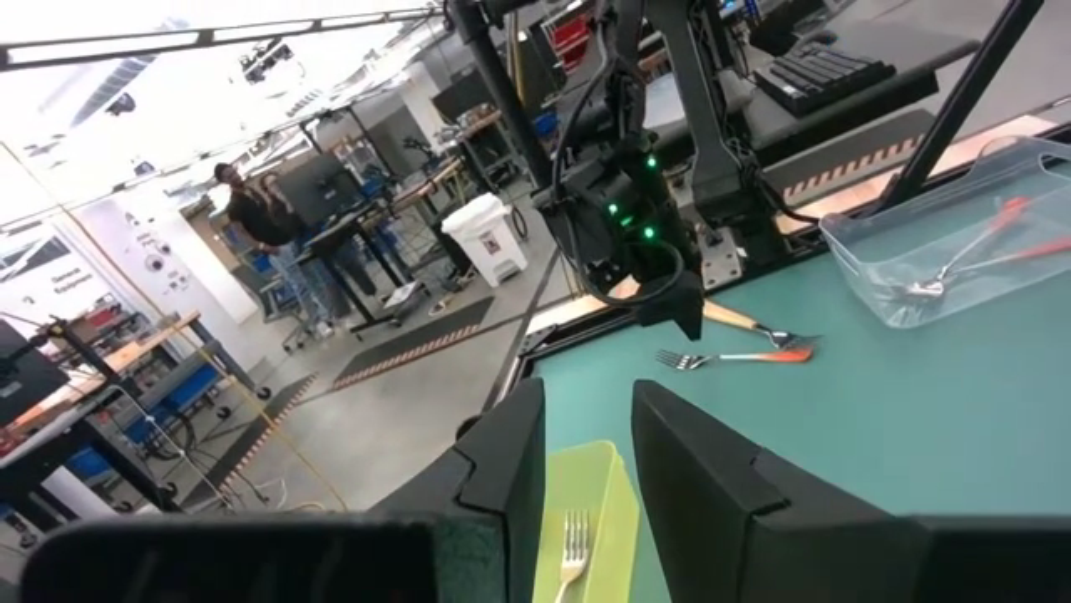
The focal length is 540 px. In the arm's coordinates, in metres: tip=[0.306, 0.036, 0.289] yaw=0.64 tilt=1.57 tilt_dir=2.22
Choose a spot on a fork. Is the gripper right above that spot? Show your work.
Fork: pixel (578, 546)
Going straight down, the gripper lands: below the image
Offset right in the image: about -0.128 m
Offset up in the image: about 0.274 m
Image right, in the arm's axes = (cos(yaw), sin(yaw)) = (cos(0.64), sin(0.64)) = (0.802, 0.597)
Image up, in the arm's axes = (-sin(yaw), cos(yaw)) = (-0.597, 0.802)
Move = offset right * image right + offset up * image up = -0.128 * (0.802, 0.597) + 0.274 * (-0.597, 0.802) = (-0.266, 0.143) m
Goal = tip + move = (0.306, 0.036) + (-0.266, 0.143) = (0.040, 0.179) m
Distance to move = sqrt((-0.266)^2 + 0.143^2) = 0.302 m
Lined up (within 0.02 m)? 0.302 >= 0.02, so no
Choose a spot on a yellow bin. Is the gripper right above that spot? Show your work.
Yellow bin: pixel (589, 486)
Going straight down, the gripper lands: below the image
Offset right in the image: about -0.099 m
Offset up in the image: about 0.308 m
Image right, in the arm's axes = (cos(yaw), sin(yaw)) = (cos(0.64), sin(0.64)) = (0.802, 0.597)
Image up, in the arm's axes = (-sin(yaw), cos(yaw)) = (-0.597, 0.802)
Move = offset right * image right + offset up * image up = -0.099 * (0.802, 0.597) + 0.308 * (-0.597, 0.802) = (-0.263, 0.188) m
Goal = tip + move = (0.306, 0.036) + (-0.263, 0.188) = (0.043, 0.224) m
Distance to move = sqrt((-0.263)^2 + 0.188^2) = 0.323 m
Lined up (within 0.02 m)? 0.323 >= 0.02, so no
